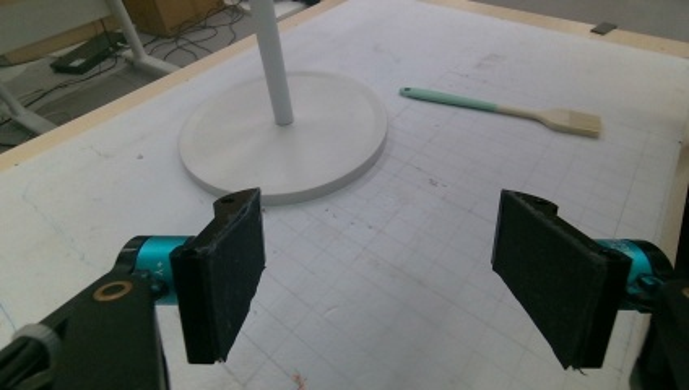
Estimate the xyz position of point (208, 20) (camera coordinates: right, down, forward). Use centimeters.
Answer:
(-84.0, -107.4, 216.4)

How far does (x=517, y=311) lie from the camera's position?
22.3 cm

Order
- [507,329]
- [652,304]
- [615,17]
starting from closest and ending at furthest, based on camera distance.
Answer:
[652,304]
[507,329]
[615,17]

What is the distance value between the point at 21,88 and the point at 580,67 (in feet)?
7.429

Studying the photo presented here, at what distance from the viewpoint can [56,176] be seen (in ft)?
1.089

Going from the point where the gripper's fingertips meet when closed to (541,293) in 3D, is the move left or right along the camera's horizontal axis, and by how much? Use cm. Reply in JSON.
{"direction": "right", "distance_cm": 3.7}

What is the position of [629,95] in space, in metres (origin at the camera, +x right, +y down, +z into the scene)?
(0.312, -0.109, 0.384)

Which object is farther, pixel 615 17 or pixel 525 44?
pixel 615 17

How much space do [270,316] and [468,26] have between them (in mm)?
500

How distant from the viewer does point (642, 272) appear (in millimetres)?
73

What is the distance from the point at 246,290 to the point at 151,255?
0.076 feet

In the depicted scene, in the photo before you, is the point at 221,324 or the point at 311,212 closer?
the point at 221,324

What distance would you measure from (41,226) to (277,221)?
0.648 feet

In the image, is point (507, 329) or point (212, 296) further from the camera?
point (507, 329)

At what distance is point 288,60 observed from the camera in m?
0.472

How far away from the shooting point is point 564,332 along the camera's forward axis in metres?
0.075

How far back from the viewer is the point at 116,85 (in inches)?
65.64

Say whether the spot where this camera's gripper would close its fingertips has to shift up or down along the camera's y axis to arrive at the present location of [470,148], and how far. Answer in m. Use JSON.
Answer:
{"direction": "up", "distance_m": 0.050}

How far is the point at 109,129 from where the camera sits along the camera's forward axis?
1.254 ft

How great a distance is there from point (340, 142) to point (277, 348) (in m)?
0.188

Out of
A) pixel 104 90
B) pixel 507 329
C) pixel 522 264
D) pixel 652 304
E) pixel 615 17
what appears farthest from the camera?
pixel 104 90

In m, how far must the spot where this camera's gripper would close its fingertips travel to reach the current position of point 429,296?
0.142

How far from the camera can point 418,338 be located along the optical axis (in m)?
0.214

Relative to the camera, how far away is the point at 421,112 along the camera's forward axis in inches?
14.78

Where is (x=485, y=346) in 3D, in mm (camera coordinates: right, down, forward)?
(84, 91, 209)

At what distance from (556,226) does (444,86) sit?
361 mm

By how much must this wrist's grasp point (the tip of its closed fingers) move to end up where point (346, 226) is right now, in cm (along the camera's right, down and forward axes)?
(-0.8, 1.8, 16.2)
